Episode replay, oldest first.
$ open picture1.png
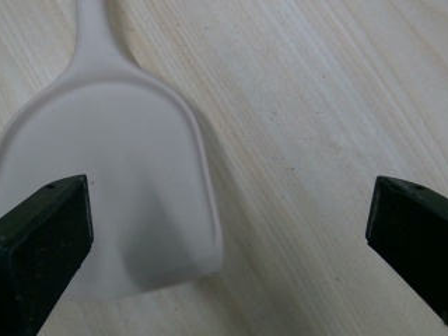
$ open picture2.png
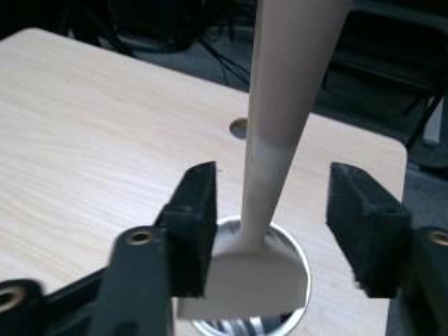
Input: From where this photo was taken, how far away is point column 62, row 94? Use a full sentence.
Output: From the viewpoint of this photo, point column 62, row 94 is 55.4 cm away.
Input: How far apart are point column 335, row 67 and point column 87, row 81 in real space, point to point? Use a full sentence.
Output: The distance from point column 335, row 67 to point column 87, row 81 is 84.6 cm.
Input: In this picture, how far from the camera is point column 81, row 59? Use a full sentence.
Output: The range from the camera to point column 81, row 59 is 62.3 cm.
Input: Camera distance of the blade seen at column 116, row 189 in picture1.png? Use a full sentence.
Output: The distance between the lens and the blade seen at column 116, row 189 in picture1.png is 14.3 cm.
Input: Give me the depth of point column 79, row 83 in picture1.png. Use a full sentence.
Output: The estimated depth of point column 79, row 83 in picture1.png from the camera is 14.5 cm.
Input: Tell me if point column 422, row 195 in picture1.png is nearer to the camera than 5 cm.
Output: no
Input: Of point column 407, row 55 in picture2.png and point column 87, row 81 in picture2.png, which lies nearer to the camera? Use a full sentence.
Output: Of point column 407, row 55 in picture2.png and point column 87, row 81 in picture2.png, nearest the camera position is point column 87, row 81 in picture2.png.
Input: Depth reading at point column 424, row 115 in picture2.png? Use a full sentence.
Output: The camera depth at point column 424, row 115 in picture2.png is 109.4 cm.
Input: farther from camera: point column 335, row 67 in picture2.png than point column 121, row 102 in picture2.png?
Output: yes
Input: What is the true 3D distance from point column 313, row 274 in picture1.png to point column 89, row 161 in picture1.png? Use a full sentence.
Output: The distance separating point column 313, row 274 in picture1.png and point column 89, row 161 in picture1.png is roughly 11.9 cm.
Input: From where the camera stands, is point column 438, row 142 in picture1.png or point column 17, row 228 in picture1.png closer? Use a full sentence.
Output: In the depth comparison of point column 438, row 142 in picture1.png and point column 17, row 228 in picture1.png, the closer one is point column 17, row 228 in picture1.png.
